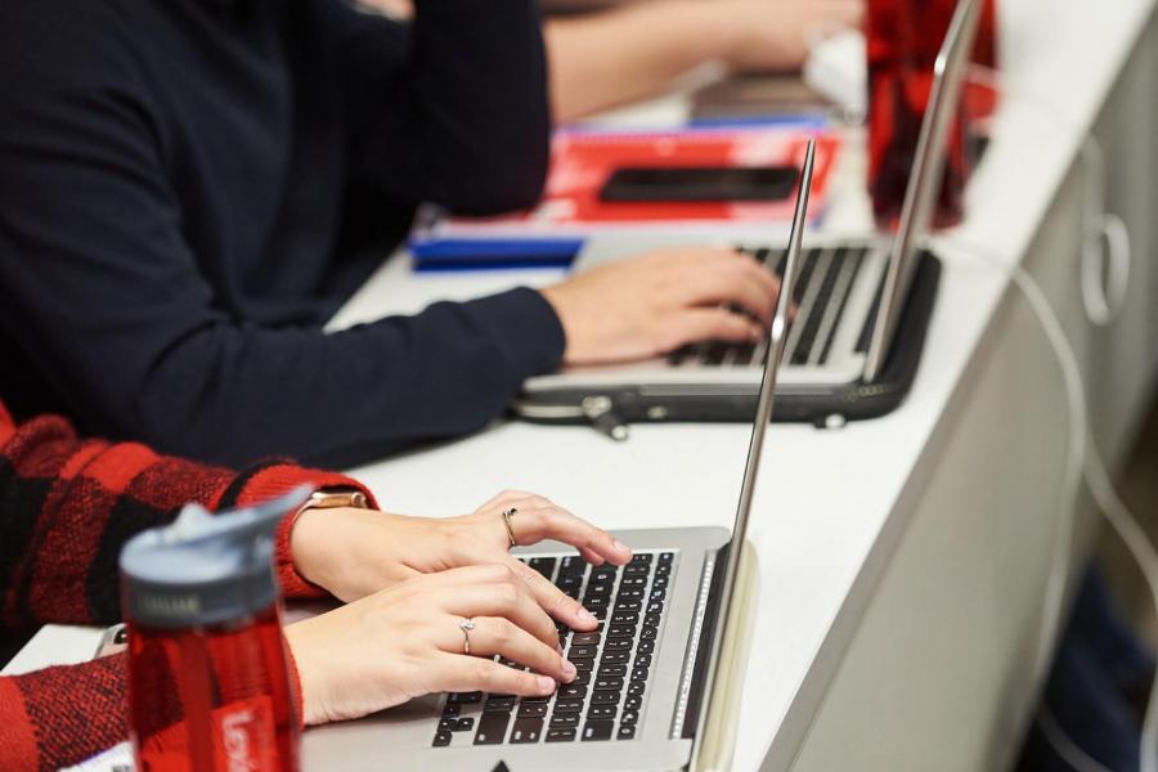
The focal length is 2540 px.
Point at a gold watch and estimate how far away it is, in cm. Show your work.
Position in the image: (333, 501)
Edge pixels: (294, 514), (364, 496)
Size in the image = sqrt((364 - 294)^2 + (514 - 496)^2) = 72 px
Physical size: about 4.0 cm
Distance from the camera = focal length * physical size / size in the image = 2540 * 4.0 / 72 = 141.1 cm
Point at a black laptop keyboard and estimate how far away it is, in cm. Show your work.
Position in the image: (591, 658)
Edge pixels: (459, 745), (673, 552)
Size in the image = sqrt((673 - 459)^2 + (745 - 552)^2) = 288 px
Physical size: about 14.2 cm
Distance from the camera = focal length * physical size / size in the image = 2540 * 14.2 / 288 = 125.2 cm
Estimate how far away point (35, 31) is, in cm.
148.4
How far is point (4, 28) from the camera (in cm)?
147.6
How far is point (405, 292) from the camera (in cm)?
180.3
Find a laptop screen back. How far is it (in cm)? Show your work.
Position in the image: (759, 438)
Edge pixels: (692, 767), (811, 144)
Size in the image = sqrt((811 - 692)^2 + (767 - 144)^2) = 634 px
Physical size: about 30.1 cm
Distance from the camera = focal length * physical size / size in the image = 2540 * 30.1 / 634 = 120.6 cm
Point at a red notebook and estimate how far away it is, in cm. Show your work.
Position in the image: (634, 149)
Edge pixels: (411, 242), (839, 146)
Size in the image = sqrt((839 - 411)^2 + (242 - 146)^2) = 439 px
Physical size: about 33.2 cm
Distance from the camera = focal length * physical size / size in the image = 2540 * 33.2 / 439 = 192.1 cm
